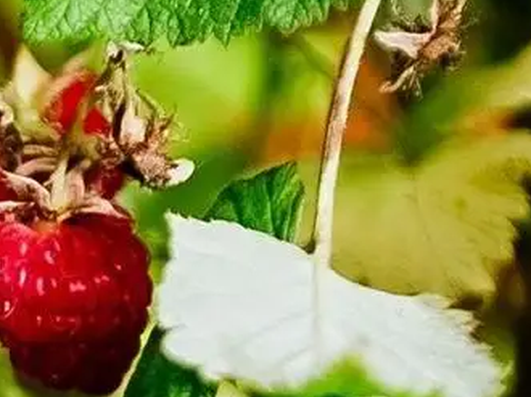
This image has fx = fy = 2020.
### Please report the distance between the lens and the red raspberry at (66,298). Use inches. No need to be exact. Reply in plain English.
8 inches, roughly.

